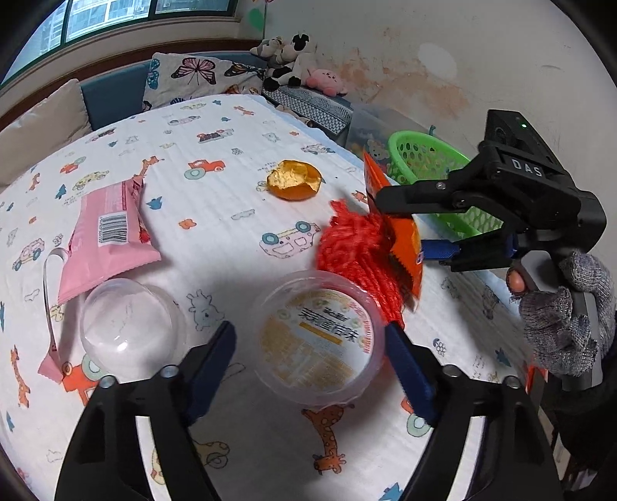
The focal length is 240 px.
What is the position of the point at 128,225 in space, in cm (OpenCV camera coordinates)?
(-11.8, -2.5, 12.3)

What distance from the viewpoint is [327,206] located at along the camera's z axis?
22.3 cm

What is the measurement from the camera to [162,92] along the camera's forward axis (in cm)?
64.8

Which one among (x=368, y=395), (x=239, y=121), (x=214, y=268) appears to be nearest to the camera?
(x=368, y=395)

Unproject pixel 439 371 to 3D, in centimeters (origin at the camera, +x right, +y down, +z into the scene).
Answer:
(4.8, 4.0, 7.0)

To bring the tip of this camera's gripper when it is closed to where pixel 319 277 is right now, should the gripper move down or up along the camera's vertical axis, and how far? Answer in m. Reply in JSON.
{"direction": "up", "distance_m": 0.027}

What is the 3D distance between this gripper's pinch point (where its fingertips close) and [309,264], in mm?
56

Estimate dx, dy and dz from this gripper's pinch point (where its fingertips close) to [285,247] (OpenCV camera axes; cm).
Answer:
(-1.7, -4.6, 5.0)

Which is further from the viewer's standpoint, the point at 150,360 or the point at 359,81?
the point at 359,81

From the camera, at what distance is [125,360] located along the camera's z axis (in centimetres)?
10.0

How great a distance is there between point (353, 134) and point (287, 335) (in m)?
0.898

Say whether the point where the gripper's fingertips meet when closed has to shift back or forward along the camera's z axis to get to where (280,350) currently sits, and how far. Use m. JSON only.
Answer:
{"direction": "back", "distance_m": 0.024}

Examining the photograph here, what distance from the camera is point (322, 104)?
35.68 inches

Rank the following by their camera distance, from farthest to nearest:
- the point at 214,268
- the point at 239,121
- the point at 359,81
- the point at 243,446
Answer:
the point at 359,81 → the point at 239,121 → the point at 214,268 → the point at 243,446

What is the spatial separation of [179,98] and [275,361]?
1080 mm

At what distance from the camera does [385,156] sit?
758mm

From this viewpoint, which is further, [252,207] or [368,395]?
[252,207]

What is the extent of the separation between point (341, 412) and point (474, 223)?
1.504 ft

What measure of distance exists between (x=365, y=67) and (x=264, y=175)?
109.3cm

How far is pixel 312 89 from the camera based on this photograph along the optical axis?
3.139ft

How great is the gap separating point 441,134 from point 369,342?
41.20 inches

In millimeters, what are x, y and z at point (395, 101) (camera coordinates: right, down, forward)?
(403, -736, 849)

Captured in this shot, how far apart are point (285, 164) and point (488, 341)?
26.4 centimetres

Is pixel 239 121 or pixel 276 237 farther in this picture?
pixel 239 121

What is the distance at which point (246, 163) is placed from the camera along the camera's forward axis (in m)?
0.237

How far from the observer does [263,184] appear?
0.727 ft

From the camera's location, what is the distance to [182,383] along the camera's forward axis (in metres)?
0.065
